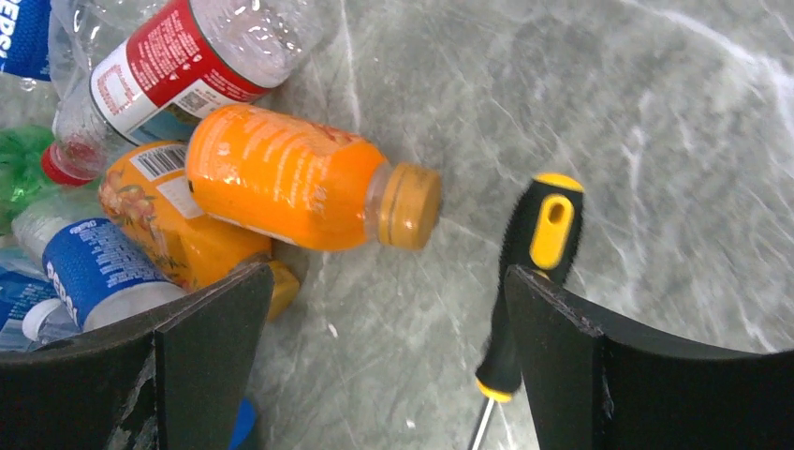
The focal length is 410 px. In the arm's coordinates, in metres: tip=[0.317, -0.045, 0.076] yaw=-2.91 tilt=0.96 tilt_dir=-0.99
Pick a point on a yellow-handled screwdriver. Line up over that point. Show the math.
Yellow-handled screwdriver: pixel (544, 225)
Spot straight below the gripper: (450, 260)
Offset right in the picture ≈ 0.049 m
Offset up in the picture ≈ 0.018 m
Picture right, in the arm's axes = (cos(yaw), sin(yaw)) = (cos(-2.91), sin(-2.91)) = (-0.973, -0.230)
Picture up, in the arm's axes = (-sin(yaw), cos(yaw)) = (0.230, -0.973)
Move = offset right × picture right + offset up × picture up = 0.049 × (-0.973, -0.230) + 0.018 × (0.230, -0.973) = (-0.044, -0.029) m
Target = tip + move = (0.317, -0.045) + (-0.044, -0.029) = (0.273, -0.074) m
Distance to move = √((-0.044)² + (-0.029)²) = 0.053 m
Lined up before the move (within 0.02 m)? 0.053 ≥ 0.02, so no
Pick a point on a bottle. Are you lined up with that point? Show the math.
Bottle: pixel (290, 177)
Spot straight below the gripper: (450, 260)
Offset right in the picture ≈ -0.050 m
Offset up in the picture ≈ 0.038 m
Picture right, in the arm's axes = (cos(yaw), sin(yaw)) = (cos(-2.91), sin(-2.91)) = (-0.973, -0.230)
Picture up, in the arm's axes = (-sin(yaw), cos(yaw)) = (0.230, -0.973)
Move = offset right × picture right + offset up × picture up = -0.050 × (-0.973, -0.230) + 0.038 × (0.230, -0.973) = (0.057, -0.025) m
Target = tip + move = (0.317, -0.045) + (0.057, -0.025) = (0.374, -0.070) m
Distance to move = √(0.057² + (-0.025)²) = 0.062 m
Lined up (within 0.02 m)? 0.062 ≥ 0.02, so no
